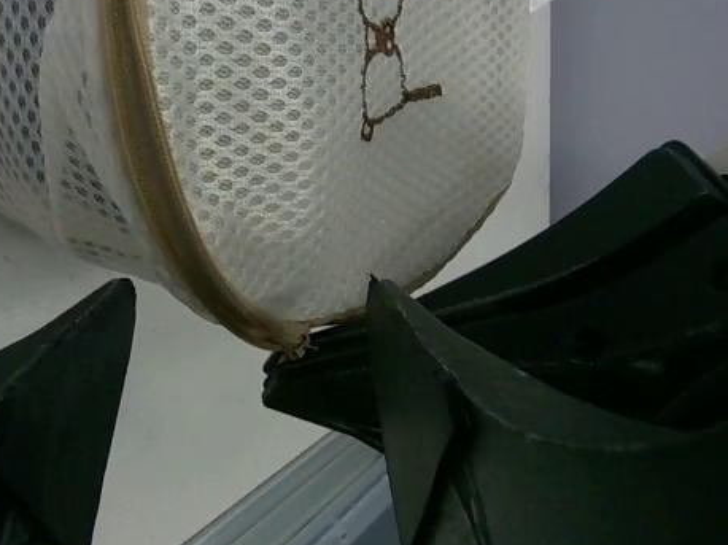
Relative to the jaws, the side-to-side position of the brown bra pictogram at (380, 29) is 1.3 in to the right.
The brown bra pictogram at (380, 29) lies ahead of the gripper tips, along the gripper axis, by 2.5 in.
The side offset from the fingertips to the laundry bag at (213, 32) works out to 0.3 in to the left.
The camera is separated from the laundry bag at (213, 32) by 5.0 in.
